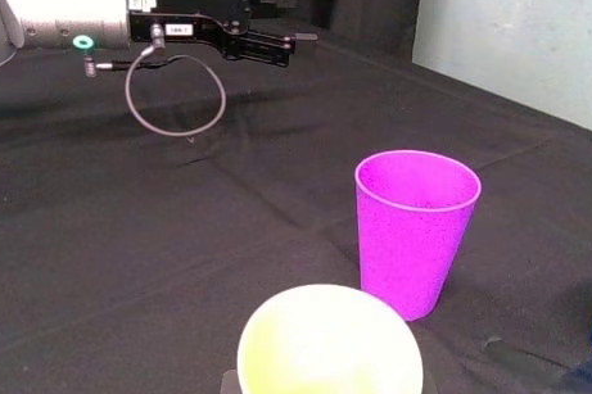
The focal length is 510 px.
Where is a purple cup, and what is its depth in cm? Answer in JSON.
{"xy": [415, 194], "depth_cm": 29.0}
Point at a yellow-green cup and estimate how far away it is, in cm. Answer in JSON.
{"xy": [330, 366], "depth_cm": 18.1}
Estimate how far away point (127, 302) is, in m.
0.300
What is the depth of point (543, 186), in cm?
41.5
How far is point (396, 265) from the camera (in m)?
0.260
